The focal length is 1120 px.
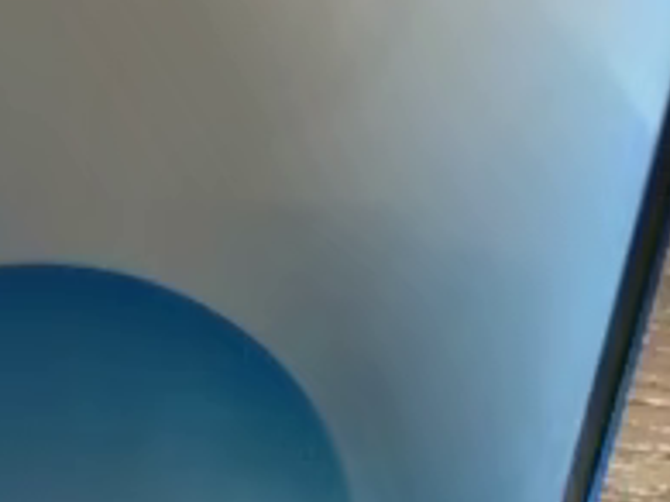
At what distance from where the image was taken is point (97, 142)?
2.59 inches

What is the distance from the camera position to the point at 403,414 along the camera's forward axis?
76 mm

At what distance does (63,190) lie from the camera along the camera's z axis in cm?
6.6

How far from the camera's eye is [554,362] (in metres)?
0.077

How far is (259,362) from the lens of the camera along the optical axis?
0.072 m

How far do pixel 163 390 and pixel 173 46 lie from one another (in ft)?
0.071

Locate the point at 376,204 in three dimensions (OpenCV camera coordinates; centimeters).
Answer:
(0.2, -0.3, 7.1)

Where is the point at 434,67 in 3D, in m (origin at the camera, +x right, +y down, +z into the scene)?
(0.005, -0.010, 0.069)

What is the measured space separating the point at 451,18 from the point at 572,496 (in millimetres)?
34

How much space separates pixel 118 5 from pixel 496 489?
41 mm

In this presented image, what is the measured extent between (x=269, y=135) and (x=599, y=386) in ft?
0.093

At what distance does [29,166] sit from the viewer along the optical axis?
0.065 meters

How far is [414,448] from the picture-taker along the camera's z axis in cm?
7.7

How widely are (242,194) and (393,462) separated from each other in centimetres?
2.1

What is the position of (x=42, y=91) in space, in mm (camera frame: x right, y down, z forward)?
(-17, -9, 64)

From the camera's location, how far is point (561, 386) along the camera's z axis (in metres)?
0.078

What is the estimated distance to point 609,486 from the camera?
9.6 centimetres
